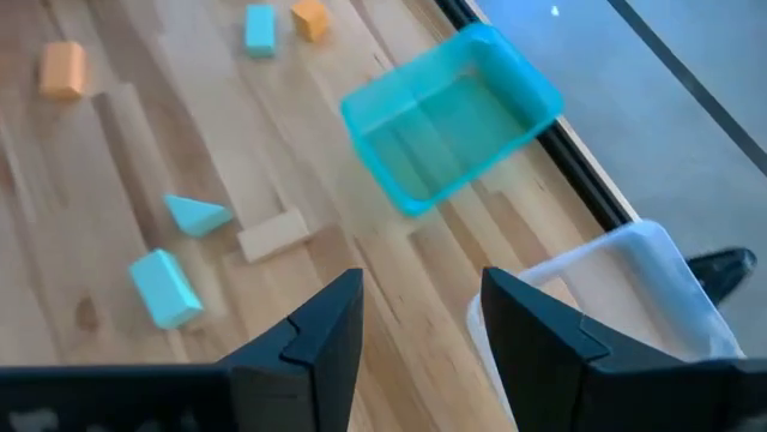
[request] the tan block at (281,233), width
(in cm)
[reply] Approx. 3.1 cm
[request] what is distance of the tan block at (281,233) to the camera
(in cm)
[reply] Approx. 36.5 cm
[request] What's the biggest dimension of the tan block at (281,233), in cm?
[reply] Approx. 6.1 cm
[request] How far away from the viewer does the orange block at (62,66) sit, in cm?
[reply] Approx. 40.5 cm
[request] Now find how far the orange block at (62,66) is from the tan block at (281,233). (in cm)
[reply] Approx. 30.1 cm
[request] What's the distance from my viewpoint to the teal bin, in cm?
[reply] Approx. 43.7 cm
